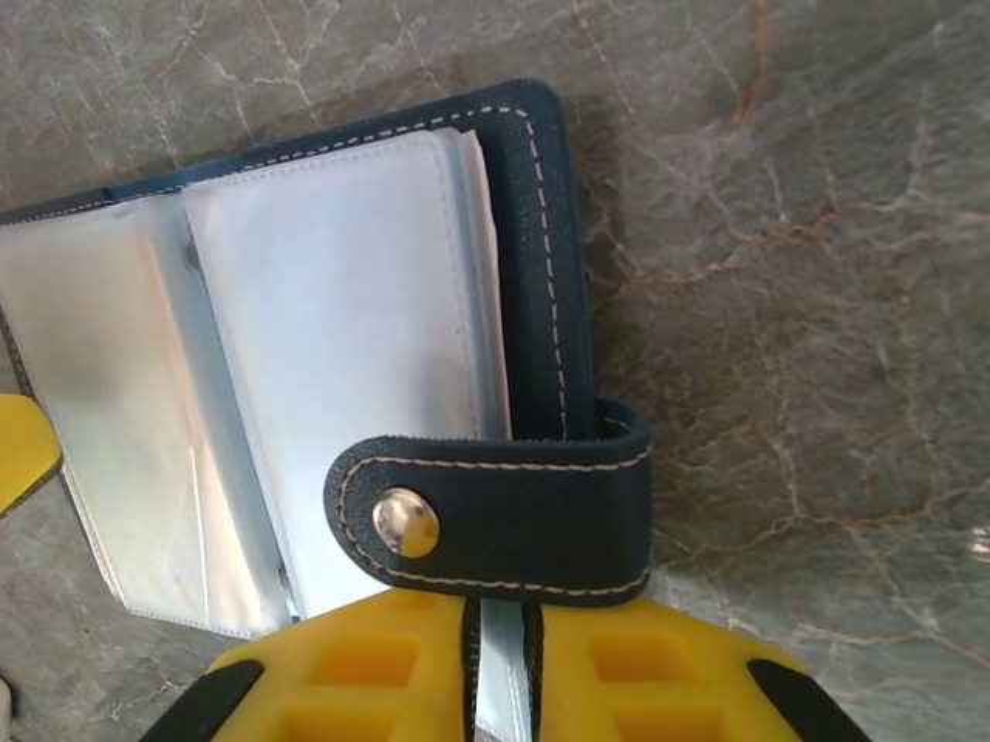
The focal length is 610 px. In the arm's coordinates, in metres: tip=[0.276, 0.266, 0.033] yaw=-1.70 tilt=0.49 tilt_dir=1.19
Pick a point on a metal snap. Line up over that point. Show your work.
Metal snap: at (406, 521)
Going straight down, the gripper lands at: (503, 593)
Offset right in the picture ~ -0.005 m
Offset up in the picture ~ 0.022 m
Picture right, in the arm's axes = (cos(yaw), sin(yaw)) = (cos(-1.70), sin(-1.70)) = (-0.129, -0.992)
Picture up, in the arm's axes = (-sin(yaw), cos(yaw)) = (0.992, -0.129)
Move = offset right * picture right + offset up * picture up = -0.005 * (-0.129, -0.992) + 0.022 * (0.992, -0.129) = (0.022, 0.002) m
New position = tip + move = (0.276, 0.266) + (0.022, 0.002) = (0.298, 0.268) m
Length of the move = sqrt(0.022**2 + 0.002**2) = 0.022 m
Lined up already (within 0.02 m)? 0.022 >= 0.02, so no
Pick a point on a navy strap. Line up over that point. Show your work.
Navy strap: at (495, 518)
Going straight down, the gripper lands at: (503, 593)
Offset right in the picture ~ 0.006 m
Offset up in the picture ~ 0.023 m
Picture right, in the arm's axes = (cos(yaw), sin(yaw)) = (cos(-1.70), sin(-1.70)) = (-0.129, -0.992)
Picture up, in the arm's axes = (-sin(yaw), cos(yaw)) = (0.992, -0.129)
Move = offset right * picture right + offset up * picture up = 0.006 * (-0.129, -0.992) + 0.023 * (0.992, -0.129) = (0.022, -0.009) m
New position = tip + move = (0.276, 0.266) + (0.022, -0.009) = (0.298, 0.257) m
Length of the move = sqrt(0.022**2 + (-0.009)**2) = 0.024 m
Lined up already (within 0.02 m)? 0.024 >= 0.02, so no
